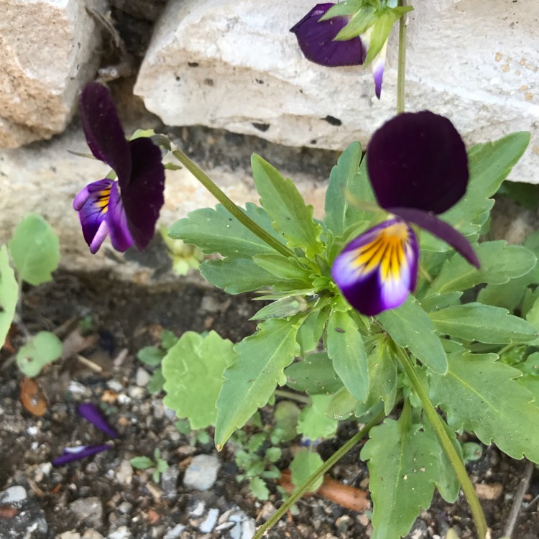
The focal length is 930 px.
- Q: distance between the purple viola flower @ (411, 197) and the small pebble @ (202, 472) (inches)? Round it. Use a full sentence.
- The actual distance between the purple viola flower @ (411, 197) and the small pebble @ (202, 472) is close to 4 inches.
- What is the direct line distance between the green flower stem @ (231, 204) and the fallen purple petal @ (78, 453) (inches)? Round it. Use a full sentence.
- The straight-line distance between the green flower stem @ (231, 204) and the fallen purple petal @ (78, 453) is 4 inches.
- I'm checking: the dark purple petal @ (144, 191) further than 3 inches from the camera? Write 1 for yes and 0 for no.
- 1
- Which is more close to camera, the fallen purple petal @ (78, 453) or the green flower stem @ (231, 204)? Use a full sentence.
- In this photo, of the fallen purple petal @ (78, 453) and the green flower stem @ (231, 204), the one closer to the camera is the green flower stem.
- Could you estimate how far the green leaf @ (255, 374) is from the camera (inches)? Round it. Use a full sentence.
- In this image, the depth of the green leaf @ (255, 374) is roughly 7 inches.
